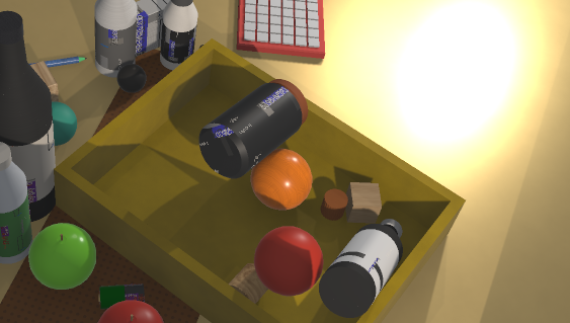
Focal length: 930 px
which is nearer, the cap seen at (334,205) or the spot at pixel (249,309) The spot at pixel (249,309), by the look of it.
which is nearer, the spot at pixel (41,109) or the spot at pixel (165,182) The spot at pixel (41,109), by the look of it.
depth from camera for the bottle seen at (114,25)
Measure in meters. Estimated at 1.20 m.
The spot at pixel (82,163) is how far from the camera, in meters? About 1.10 m.
What's the depth to the spot at pixel (259,81), in meters? The camera is 1.22 m from the spot at pixel (259,81).
